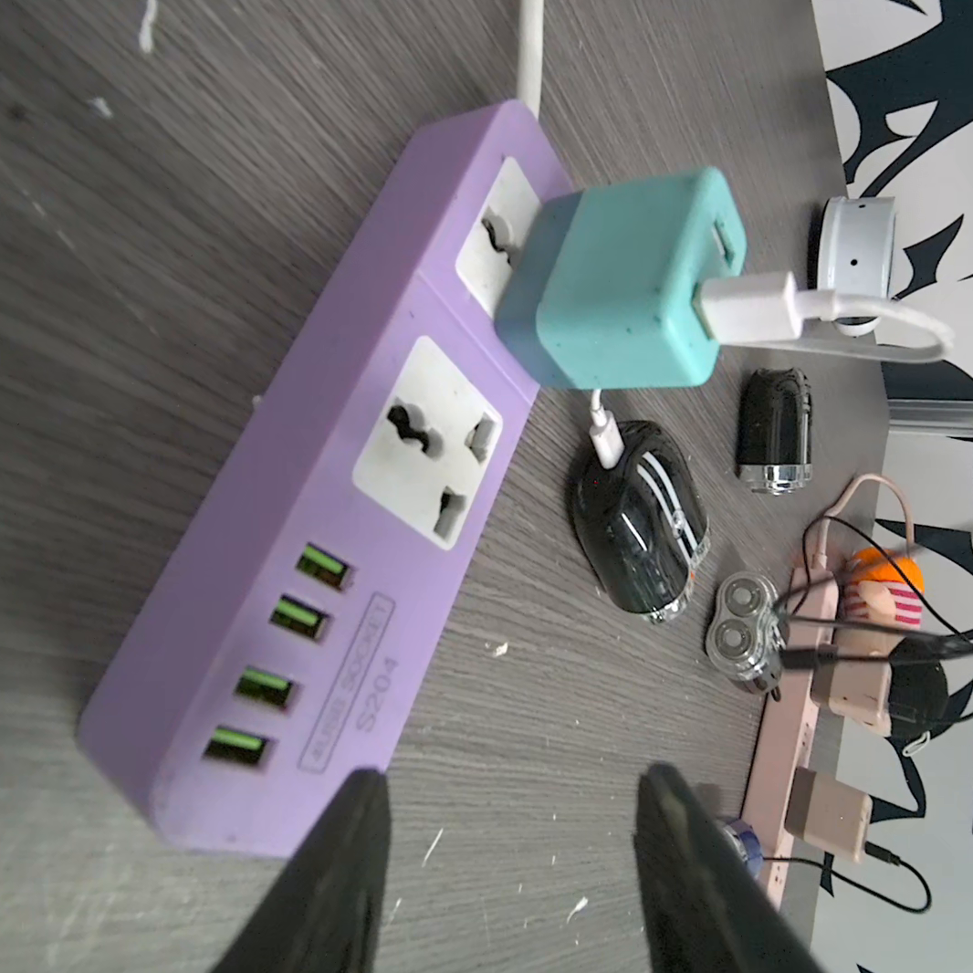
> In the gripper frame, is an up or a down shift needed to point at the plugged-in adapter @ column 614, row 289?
The gripper should go up.
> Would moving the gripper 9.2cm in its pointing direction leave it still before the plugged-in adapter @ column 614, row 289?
no
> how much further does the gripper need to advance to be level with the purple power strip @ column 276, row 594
2.2cm.
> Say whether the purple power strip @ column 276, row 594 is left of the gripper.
yes
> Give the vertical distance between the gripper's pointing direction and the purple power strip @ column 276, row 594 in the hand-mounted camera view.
You need 2.1cm up.
